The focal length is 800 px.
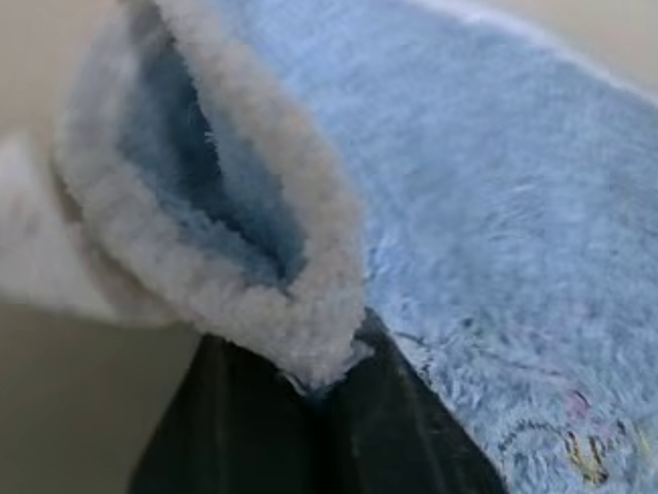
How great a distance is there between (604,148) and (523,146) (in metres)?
0.02

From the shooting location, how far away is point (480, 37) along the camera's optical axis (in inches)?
5.76

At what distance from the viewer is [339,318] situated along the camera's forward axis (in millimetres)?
73

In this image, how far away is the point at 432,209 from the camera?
120mm

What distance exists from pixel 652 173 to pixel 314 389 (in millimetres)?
111

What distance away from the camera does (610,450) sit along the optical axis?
11.5 cm

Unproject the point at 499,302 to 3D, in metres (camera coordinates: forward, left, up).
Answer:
(0.116, -0.024, -0.008)

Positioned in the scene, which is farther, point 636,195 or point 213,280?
point 636,195

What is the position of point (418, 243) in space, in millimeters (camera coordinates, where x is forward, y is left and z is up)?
(114, -12, 0)

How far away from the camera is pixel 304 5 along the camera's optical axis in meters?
0.13

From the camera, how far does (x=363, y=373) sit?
0.07 m

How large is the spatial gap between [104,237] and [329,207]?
0.079 feet

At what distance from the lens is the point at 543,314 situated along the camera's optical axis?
120 millimetres

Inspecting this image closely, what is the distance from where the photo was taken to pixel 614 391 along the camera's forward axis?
0.12m

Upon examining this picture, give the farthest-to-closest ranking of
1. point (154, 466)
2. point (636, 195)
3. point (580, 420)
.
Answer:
point (636, 195) → point (580, 420) → point (154, 466)

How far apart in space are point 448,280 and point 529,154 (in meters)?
0.04

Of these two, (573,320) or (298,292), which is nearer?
(298,292)

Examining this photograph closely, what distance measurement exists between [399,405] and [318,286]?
0.01 meters

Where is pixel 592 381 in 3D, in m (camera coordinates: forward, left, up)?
(0.119, -0.037, -0.019)

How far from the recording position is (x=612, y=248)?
139 mm

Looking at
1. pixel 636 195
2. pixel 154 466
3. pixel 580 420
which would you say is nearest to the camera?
pixel 154 466

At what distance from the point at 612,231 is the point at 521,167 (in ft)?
0.07

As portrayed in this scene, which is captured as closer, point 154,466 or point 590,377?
point 154,466
